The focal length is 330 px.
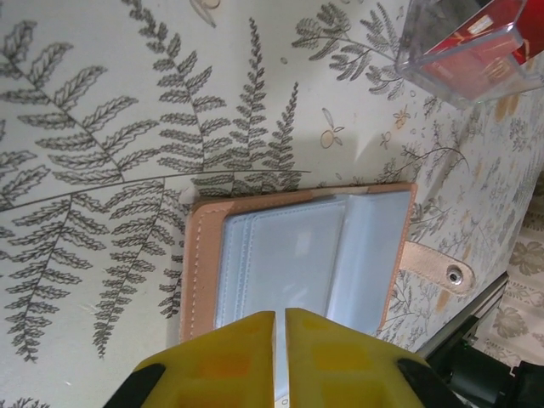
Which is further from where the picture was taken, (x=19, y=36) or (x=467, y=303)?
(x=467, y=303)

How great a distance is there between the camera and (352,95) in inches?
5.81

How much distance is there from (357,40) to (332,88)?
0.024m

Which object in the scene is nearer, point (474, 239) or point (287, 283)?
point (287, 283)

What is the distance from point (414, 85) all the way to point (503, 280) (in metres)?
0.598

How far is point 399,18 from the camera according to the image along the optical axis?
15.6 centimetres

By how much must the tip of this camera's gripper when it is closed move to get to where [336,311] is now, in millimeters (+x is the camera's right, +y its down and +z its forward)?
(30, 22, 80)

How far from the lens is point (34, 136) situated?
73mm

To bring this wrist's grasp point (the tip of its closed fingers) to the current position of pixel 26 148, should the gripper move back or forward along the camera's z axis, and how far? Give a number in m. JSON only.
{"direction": "back", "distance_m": 0.021}

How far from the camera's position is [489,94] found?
21.4 cm

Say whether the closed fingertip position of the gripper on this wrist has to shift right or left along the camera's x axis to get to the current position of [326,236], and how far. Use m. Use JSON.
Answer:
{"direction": "right", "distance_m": 0.021}

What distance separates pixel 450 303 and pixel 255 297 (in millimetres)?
347

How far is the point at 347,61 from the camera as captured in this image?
13.9cm

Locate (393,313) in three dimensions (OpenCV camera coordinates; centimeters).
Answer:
(9.4, 8.6, 26.1)

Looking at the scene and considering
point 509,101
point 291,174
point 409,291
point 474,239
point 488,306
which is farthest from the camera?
point 488,306

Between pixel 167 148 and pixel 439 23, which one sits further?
pixel 439 23

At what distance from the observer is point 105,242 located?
0.091 metres

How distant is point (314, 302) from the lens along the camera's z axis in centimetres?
15.5

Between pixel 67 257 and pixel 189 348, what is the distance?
0.042 metres

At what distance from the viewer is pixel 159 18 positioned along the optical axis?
0.084 meters

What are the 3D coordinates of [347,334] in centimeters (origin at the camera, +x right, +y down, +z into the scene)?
(1.6, 2.9, 7.4)

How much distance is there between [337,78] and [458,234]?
25.8 centimetres

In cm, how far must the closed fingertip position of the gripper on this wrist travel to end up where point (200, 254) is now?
3.3

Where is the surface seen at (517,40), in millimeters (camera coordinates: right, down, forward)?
(107, -72, 144)

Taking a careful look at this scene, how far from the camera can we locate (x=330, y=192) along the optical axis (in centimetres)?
15.3

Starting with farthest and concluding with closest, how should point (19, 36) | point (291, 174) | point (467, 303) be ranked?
point (467, 303) → point (291, 174) → point (19, 36)

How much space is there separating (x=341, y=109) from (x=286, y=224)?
0.059 meters
